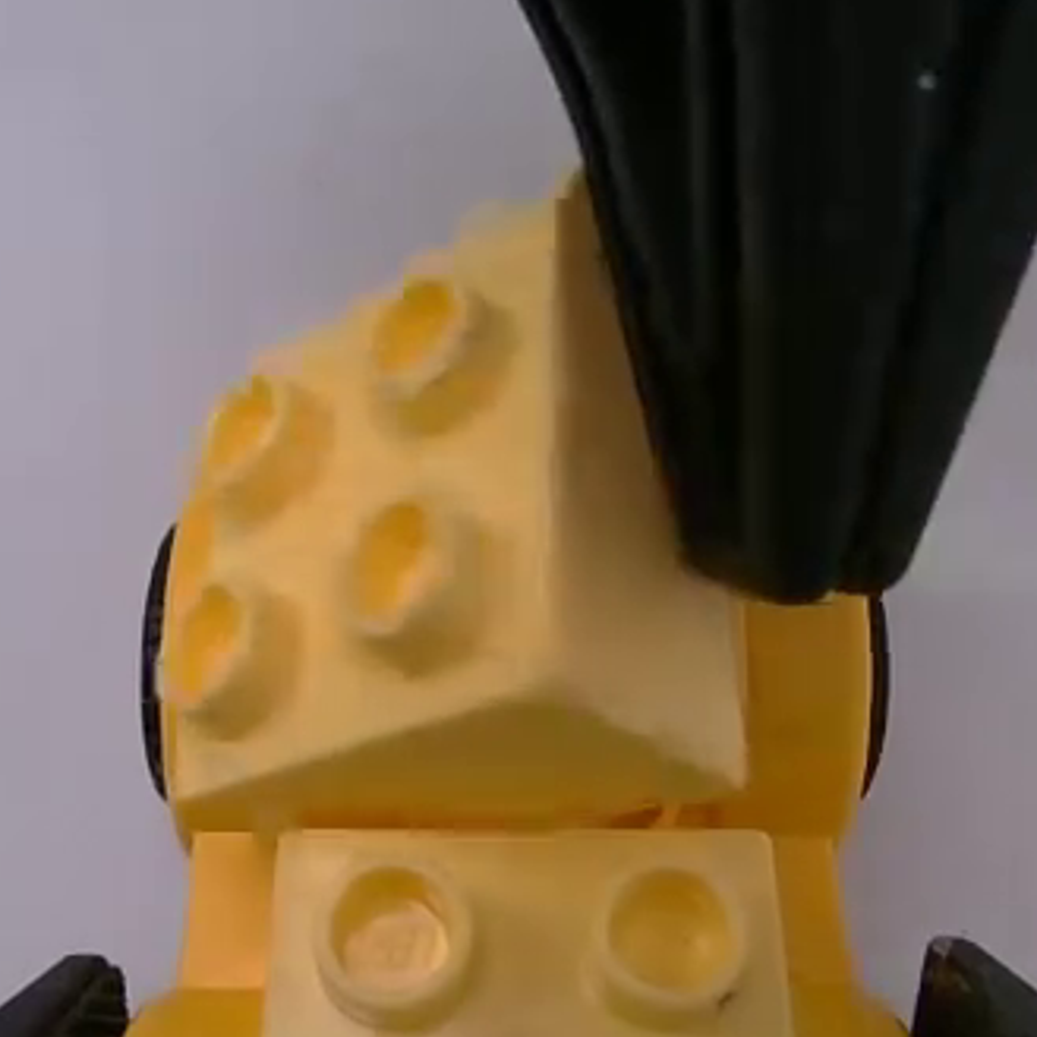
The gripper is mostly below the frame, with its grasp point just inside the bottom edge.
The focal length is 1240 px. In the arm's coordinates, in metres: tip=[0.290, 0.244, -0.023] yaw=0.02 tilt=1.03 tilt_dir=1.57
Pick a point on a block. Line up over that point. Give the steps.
Block: pixel (395, 556)
Spot straight below the gripper: (517, 1019)
Error right in the image ≈ -0.007 m
Error up in the image ≈ 0.017 m
Image right, in the arm's axes = (cos(yaw), sin(yaw)) = (cos(0.02), sin(0.02)) = (1.000, 0.020)
Image up, in the arm's axes = (-sin(yaw), cos(yaw)) = (-0.020, 1.000)
Move = error right · image right + error up · image up = -0.007 · (1.000, 0.020) + 0.017 · (-0.020, 1.000) = (-0.007, 0.017) m
Goal = tip + move = (0.290, 0.244) + (-0.007, 0.017) = (0.283, 0.261) m
Length of the move = √((-0.007)² + 0.017²) = 0.018 m
Lined up before moving (within 0.02 m)? 0.018 < 0.02, so yes
